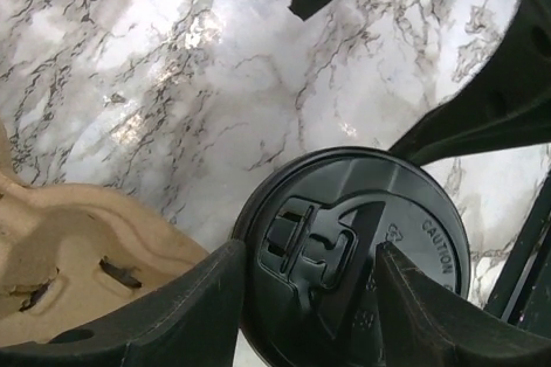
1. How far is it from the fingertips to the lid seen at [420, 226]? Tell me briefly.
Measured from the fingertips, the lid seen at [420, 226] is 42 mm away.
